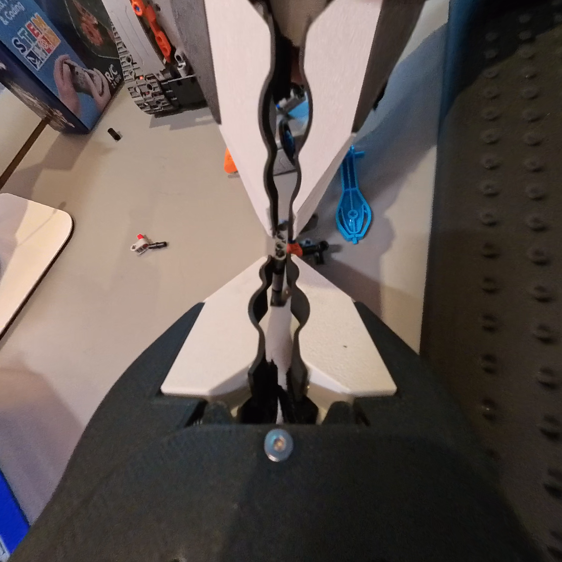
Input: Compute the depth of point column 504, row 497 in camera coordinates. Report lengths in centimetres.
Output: 10.4 cm.
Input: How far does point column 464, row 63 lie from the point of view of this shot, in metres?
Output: 0.195 m.
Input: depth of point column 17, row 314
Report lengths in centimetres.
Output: 22.8 cm.
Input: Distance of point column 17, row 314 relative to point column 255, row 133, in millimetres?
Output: 289 mm.
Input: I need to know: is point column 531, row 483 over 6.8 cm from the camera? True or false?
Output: True.
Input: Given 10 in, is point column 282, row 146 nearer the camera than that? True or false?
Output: True.
